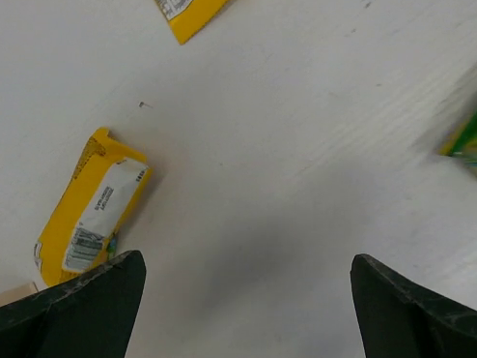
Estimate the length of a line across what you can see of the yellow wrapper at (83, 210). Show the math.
Physical size ≈ 4.0 cm
Endpoints: (60, 198), (119, 229)
Size in the image = √((119 - 60)² + (229 - 198)²) = 67 px
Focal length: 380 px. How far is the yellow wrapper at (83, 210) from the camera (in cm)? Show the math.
Depth = focal length × physical size / size in the image = 380 × 4.0 / 67 = 22.7 cm
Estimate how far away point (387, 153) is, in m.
0.221
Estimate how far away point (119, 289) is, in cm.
12.7
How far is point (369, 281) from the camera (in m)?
0.126
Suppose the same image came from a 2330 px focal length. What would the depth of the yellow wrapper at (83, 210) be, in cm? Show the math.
Depth = focal length × physical size / size in the image = 2330 × 4.0 / 67 = 139.1 cm
